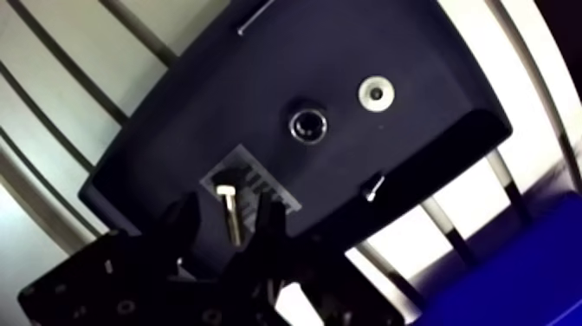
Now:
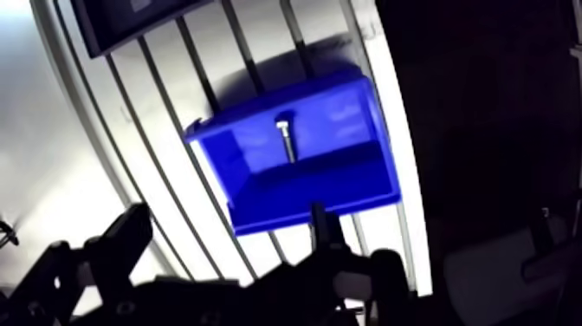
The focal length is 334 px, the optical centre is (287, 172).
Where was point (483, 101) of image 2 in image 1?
hidden
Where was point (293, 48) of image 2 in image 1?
[508, 204]
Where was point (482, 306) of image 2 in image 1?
out of view
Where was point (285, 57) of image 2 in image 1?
[500, 218]
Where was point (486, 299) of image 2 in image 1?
out of view
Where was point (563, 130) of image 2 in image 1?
out of view
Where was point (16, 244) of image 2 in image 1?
out of view
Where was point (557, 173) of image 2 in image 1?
out of view
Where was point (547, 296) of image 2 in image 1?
out of view
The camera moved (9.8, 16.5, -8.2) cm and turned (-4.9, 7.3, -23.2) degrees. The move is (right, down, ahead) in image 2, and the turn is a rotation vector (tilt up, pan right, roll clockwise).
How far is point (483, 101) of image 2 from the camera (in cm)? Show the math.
In image 1: hidden, so can't triangulate
Depth by eye: about 103.3 cm
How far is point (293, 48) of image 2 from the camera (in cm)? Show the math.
In image 1: (508, 204)
Lens distortion: too large to triangulate
Depth by eye: about 28.0 cm
